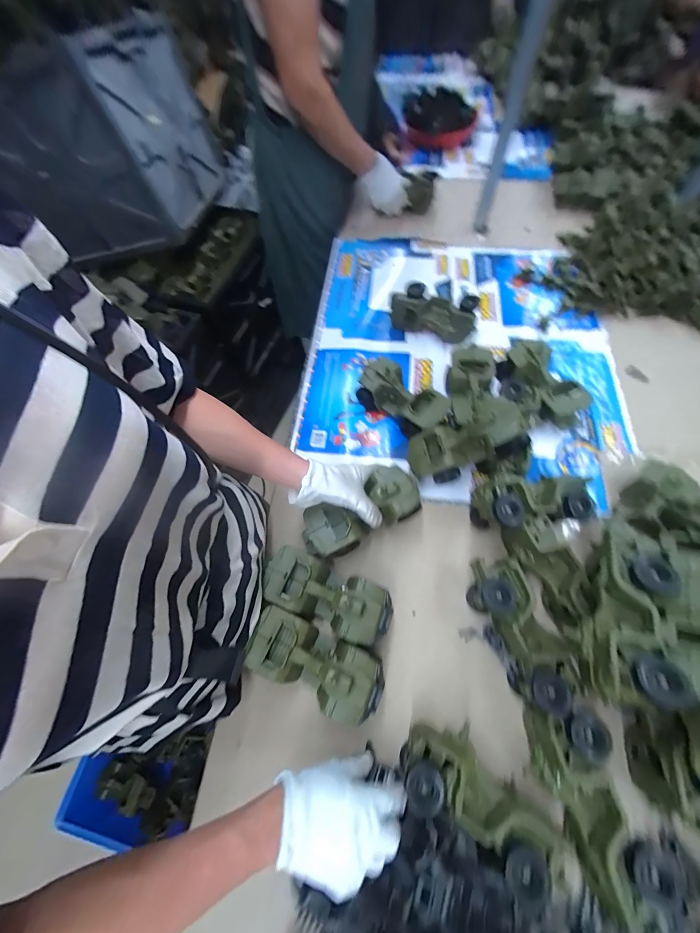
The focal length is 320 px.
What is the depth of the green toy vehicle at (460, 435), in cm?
51.4
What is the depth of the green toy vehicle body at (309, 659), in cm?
43.4
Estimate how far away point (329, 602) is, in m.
0.429
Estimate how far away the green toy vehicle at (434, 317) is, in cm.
68.1
